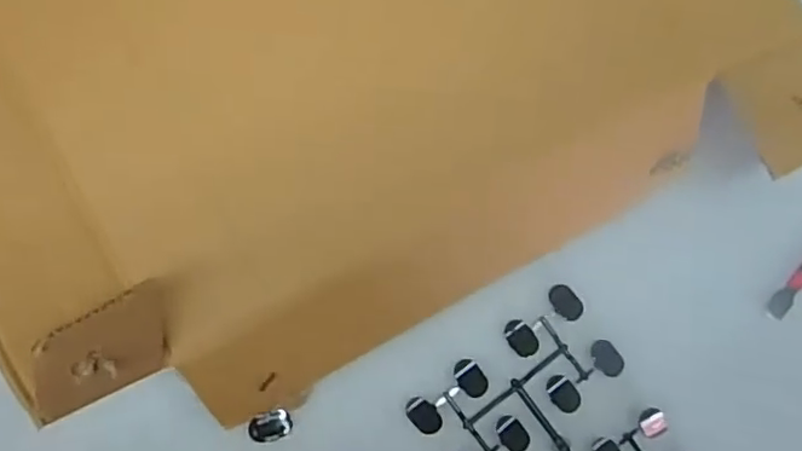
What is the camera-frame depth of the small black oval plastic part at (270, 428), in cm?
33.8
